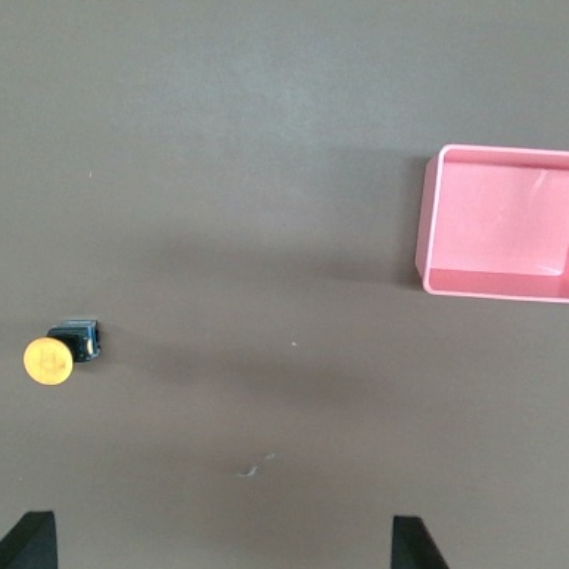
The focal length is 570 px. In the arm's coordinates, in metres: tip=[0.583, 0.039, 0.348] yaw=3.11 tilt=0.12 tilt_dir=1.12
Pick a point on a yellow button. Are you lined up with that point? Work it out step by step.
Yellow button: at (49, 363)
Going straight down, the gripper lands at: (269, 302)
Error right in the picture ≈ -0.170 m
Error up in the picture ≈ -0.032 m
Picture right, in the arm's axes = (cos(yaw), sin(yaw)) = (cos(3.11), sin(3.11)) = (-1.000, 0.032)
Picture up, in the arm's axes = (-sin(yaw), cos(yaw)) = (-0.032, -1.000)
Move = error right × picture right + error up × picture up = -0.170 × (-1.000, 0.032) + (-0.032) × (-0.032, -1.000) = (0.171, 0.027) m
Goal = tip + move = (0.583, 0.039) + (0.171, 0.027) = (0.754, 0.066) m
Distance to move = √(0.171² + 0.027²) = 0.173 m
Lined up (within 0.02 m)? 0.173 ≥ 0.02, so no
